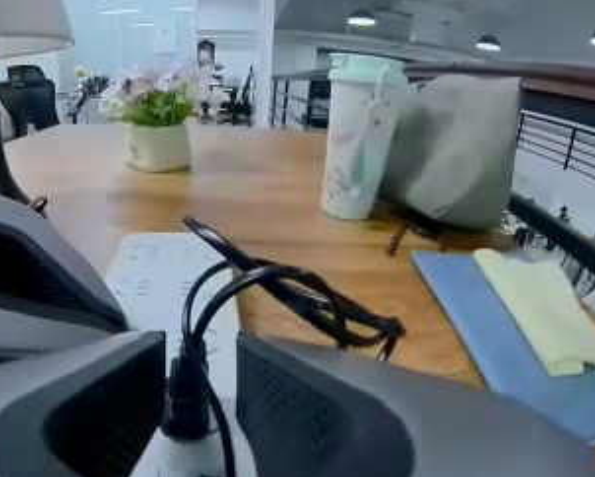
Work out how far the spot at x=77, y=56 is from the camera's viewpoint. (in millimetres) 2785 millimeters.
Could you check which is nearer to the camera, the spot at x=109, y=105 or the spot at x=227, y=56? The spot at x=109, y=105.
Need depth of the spot at x=385, y=176 from the camera. (in millimetres) 393 millimeters.
So how far away from us is the spot at x=54, y=192 in this picture, in millimetres? 317 millimeters.
